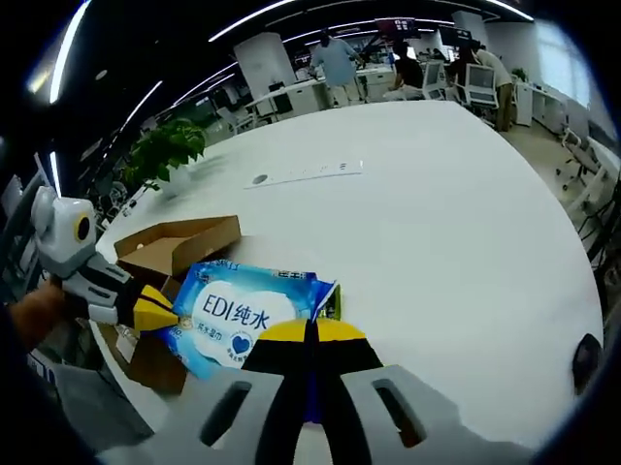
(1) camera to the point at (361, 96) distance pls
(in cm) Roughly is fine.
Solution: The depth is 228 centimetres.
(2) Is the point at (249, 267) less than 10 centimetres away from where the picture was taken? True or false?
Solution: false
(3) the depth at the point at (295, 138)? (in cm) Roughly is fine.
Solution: 66 centimetres, roughly.
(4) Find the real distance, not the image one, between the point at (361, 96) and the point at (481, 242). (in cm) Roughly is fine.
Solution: 278 centimetres
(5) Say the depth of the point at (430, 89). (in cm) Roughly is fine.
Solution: 158 centimetres, roughly.
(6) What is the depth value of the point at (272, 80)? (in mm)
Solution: I'd estimate 4256 millimetres.
